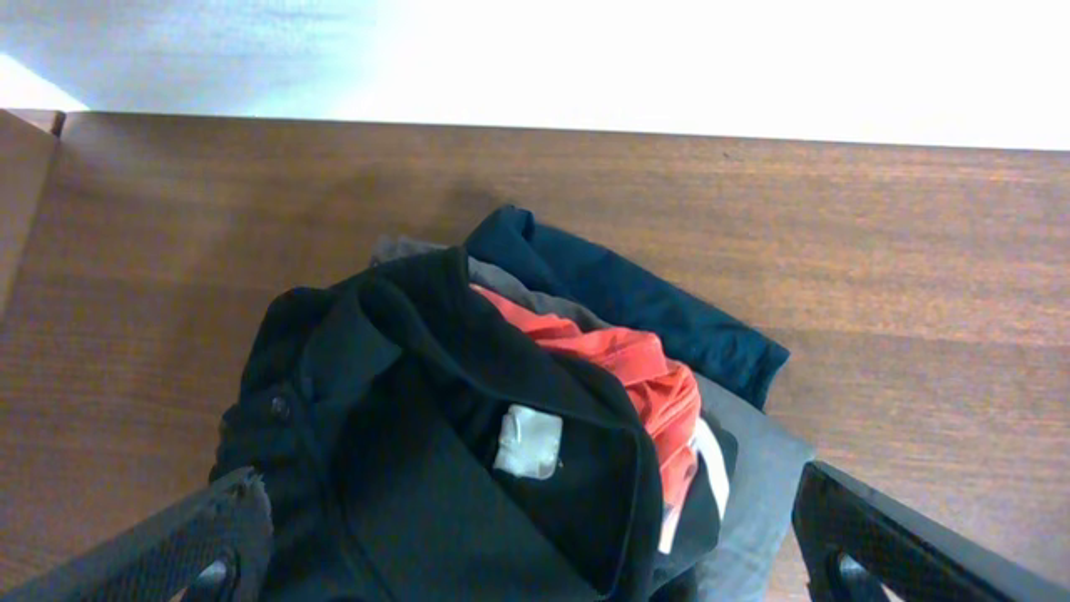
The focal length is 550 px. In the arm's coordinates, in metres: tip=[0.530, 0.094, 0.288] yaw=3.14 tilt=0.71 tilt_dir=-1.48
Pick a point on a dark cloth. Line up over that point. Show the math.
Dark cloth: at (562, 266)
Going straight down, the gripper lands at: (559, 461)
Offset right in the image ≈ -0.002 m
Offset up in the image ≈ 0.129 m
Image right, in the arm's axes = (cos(yaw), sin(yaw)) = (cos(3.14), sin(3.14)) = (-1.000, 0.002)
Image up, in the arm's axes = (-sin(yaw), cos(yaw)) = (-0.002, -1.000)
Move = offset right × image right + offset up × image up = -0.002 × (-1.000, 0.002) + 0.129 × (-0.002, -1.000) = (0.002, -0.129) m
Goal = tip + move = (0.530, 0.094) + (0.002, -0.129) = (0.532, -0.035) m
Distance to move = √(0.002² + (-0.129)²) = 0.129 m
Already lined up (within 0.02 m)? 0.129 ≥ 0.02, so no
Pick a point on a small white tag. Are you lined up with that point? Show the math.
Small white tag: at (529, 440)
Going straight down, the gripper lands at: (559, 461)
Offset right in the image ≈ -0.013 m
Offset up in the image ≈ 0.008 m
Image right, in the arm's axes = (cos(yaw), sin(yaw)) = (cos(3.14), sin(3.14)) = (-1.000, 0.002)
Image up, in the arm's axes = (-sin(yaw), cos(yaw)) = (-0.002, -1.000)
Move = offset right × image right + offset up × image up = -0.013 × (-1.000, 0.002) + 0.008 × (-0.002, -1.000) = (0.013, -0.008) m
Goal = tip + move = (0.530, 0.094) + (0.013, -0.008) = (0.543, 0.086) m
Distance to move = √(0.013² + (-0.008)²) = 0.015 m
Lined up (within 0.02 m)? 0.015 < 0.02, so yes
